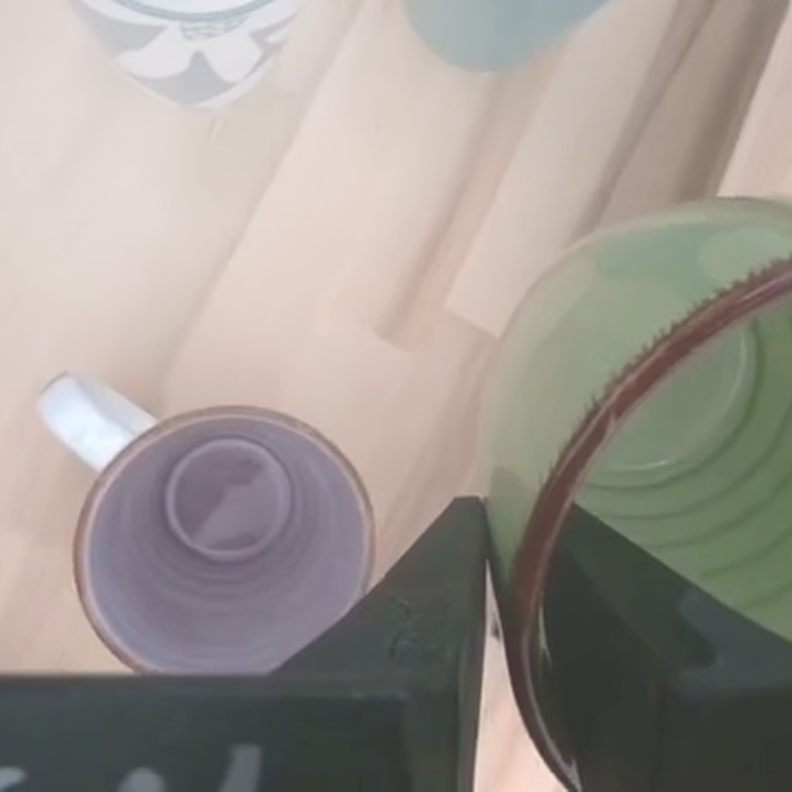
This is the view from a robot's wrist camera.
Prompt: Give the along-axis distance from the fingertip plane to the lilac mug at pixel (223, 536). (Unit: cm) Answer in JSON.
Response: {"result_cm": 16.6}

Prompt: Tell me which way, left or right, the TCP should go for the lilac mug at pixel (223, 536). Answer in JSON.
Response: {"result": "left"}

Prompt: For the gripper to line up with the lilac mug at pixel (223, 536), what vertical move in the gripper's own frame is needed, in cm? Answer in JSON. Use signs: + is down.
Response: {"down_cm": 10.4}

